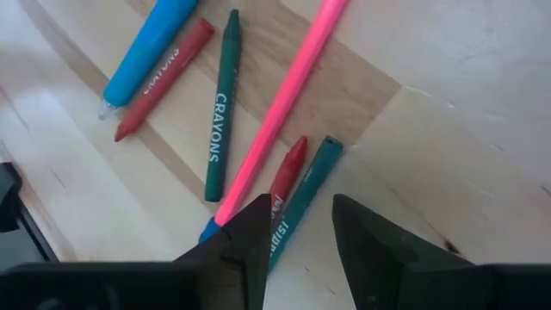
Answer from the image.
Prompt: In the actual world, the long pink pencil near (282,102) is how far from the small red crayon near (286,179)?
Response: 3.2 centimetres

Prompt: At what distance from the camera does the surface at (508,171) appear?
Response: 8.8 centimetres

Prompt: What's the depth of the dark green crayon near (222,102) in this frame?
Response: 12.7 centimetres

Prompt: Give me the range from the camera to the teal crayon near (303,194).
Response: 11.4 centimetres

